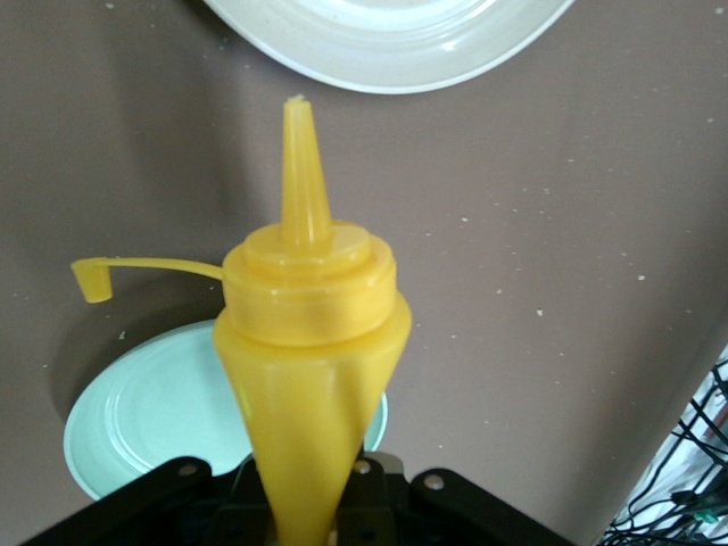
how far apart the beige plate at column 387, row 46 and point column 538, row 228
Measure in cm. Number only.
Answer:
16
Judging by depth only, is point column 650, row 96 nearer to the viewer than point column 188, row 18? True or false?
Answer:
False.
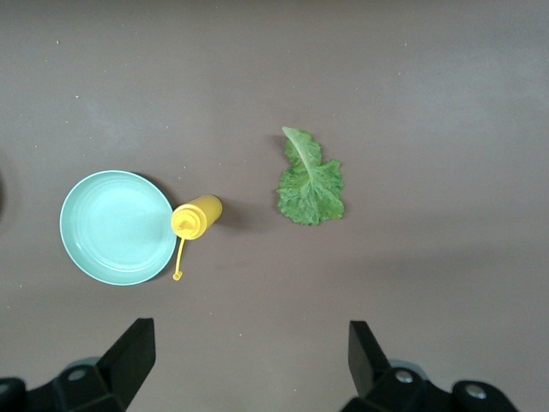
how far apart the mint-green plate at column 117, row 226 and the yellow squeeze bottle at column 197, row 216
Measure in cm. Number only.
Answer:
23
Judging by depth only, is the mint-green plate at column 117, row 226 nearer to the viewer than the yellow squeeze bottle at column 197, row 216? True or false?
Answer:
False.
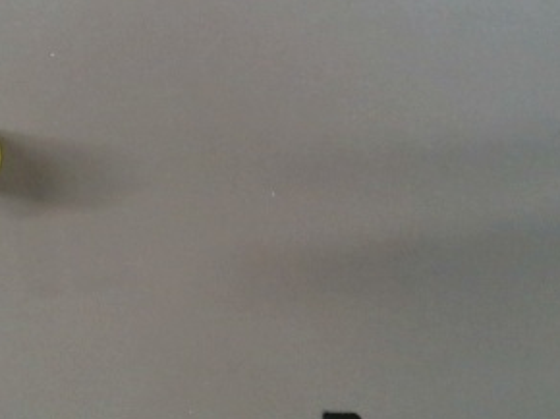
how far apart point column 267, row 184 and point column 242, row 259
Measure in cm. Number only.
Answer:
6
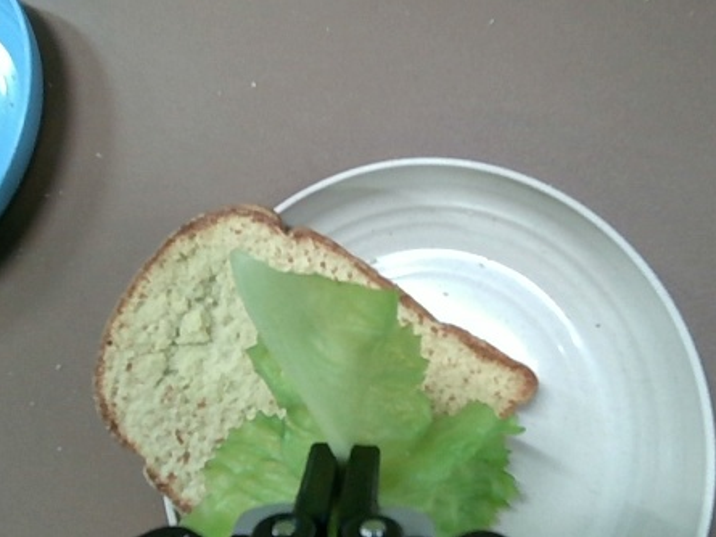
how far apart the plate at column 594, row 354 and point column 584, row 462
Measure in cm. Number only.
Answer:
4
